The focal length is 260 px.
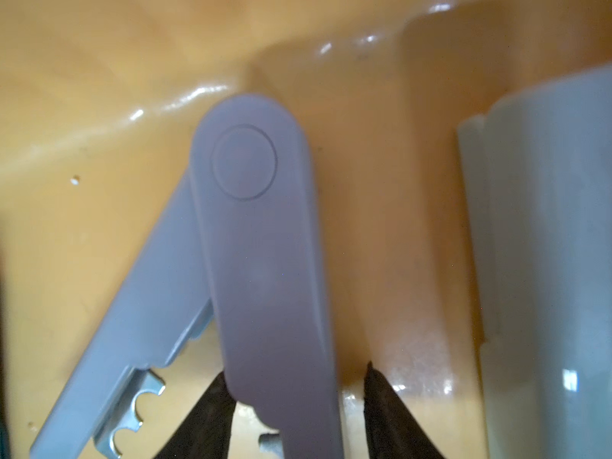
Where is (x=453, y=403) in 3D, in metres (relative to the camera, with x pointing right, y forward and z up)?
(0.053, 0.093, -0.059)

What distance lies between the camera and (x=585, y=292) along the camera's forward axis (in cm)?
5.2

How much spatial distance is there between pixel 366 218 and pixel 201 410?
0.072 m

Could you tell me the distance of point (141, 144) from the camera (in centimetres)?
8.8

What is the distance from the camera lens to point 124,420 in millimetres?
102

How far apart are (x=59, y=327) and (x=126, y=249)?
0.047m

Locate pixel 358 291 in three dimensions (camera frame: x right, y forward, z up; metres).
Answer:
(0.018, 0.090, -0.020)

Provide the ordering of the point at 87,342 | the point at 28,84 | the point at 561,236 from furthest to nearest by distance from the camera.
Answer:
the point at 87,342
the point at 28,84
the point at 561,236

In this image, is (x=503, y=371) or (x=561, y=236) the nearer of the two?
(x=561, y=236)

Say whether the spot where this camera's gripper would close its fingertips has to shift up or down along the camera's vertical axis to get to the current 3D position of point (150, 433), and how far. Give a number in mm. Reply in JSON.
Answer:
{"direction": "down", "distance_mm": 28}

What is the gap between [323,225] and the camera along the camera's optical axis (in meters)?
0.088

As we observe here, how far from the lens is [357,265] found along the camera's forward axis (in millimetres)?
89

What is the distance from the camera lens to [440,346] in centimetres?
9.1

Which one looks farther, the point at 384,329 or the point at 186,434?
the point at 384,329

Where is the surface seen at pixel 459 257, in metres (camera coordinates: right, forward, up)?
(0.051, 0.087, -0.009)

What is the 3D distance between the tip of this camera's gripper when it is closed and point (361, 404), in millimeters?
25

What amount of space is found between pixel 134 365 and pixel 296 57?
10.4 centimetres

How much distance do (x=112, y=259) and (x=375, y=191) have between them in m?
0.100

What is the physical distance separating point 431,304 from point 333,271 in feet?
0.114

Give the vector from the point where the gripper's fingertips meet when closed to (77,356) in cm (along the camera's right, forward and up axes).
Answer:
(-9.3, 0.9, 0.3)

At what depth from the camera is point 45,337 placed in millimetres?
103

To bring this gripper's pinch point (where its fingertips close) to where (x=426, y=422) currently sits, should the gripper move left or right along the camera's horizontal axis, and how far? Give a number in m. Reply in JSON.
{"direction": "right", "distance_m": 0.047}

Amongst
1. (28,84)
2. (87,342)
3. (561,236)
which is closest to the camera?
(561,236)

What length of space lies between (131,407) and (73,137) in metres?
0.100

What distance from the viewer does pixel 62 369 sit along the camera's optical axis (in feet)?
0.343

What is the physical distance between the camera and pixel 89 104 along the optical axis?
0.081 metres

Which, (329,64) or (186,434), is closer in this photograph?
(186,434)
